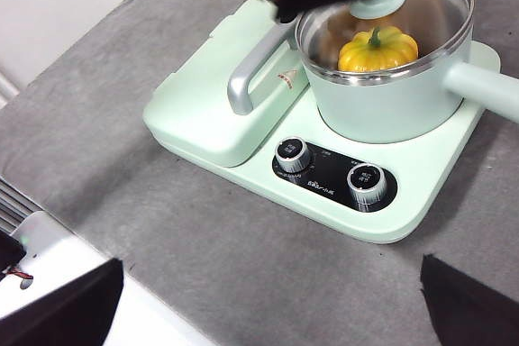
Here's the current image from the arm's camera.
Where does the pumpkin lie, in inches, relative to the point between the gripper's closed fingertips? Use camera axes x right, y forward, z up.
4.1, 11.0, 6.0
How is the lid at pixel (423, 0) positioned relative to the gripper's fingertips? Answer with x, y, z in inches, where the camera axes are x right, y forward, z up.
5.7, 10.6, 7.7
